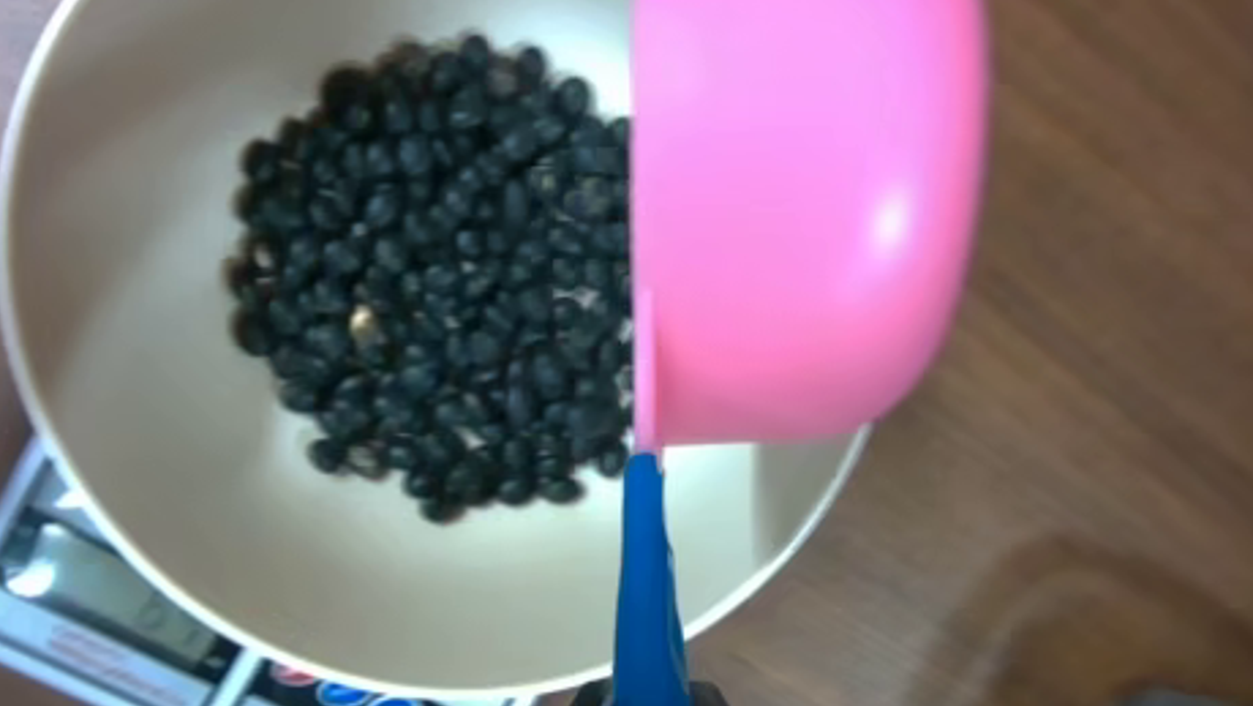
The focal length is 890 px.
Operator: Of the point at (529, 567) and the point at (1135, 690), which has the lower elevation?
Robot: The point at (1135, 690).
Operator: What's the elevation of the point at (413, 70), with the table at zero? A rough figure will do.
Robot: 49 mm.
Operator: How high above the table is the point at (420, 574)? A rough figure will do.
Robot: 61 mm.
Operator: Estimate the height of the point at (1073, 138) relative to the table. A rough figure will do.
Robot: 0 mm.
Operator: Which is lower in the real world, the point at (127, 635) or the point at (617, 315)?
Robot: The point at (127, 635).
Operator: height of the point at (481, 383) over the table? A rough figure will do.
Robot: 46 mm.
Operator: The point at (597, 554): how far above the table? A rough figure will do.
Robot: 60 mm.
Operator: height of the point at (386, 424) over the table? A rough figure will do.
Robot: 46 mm.
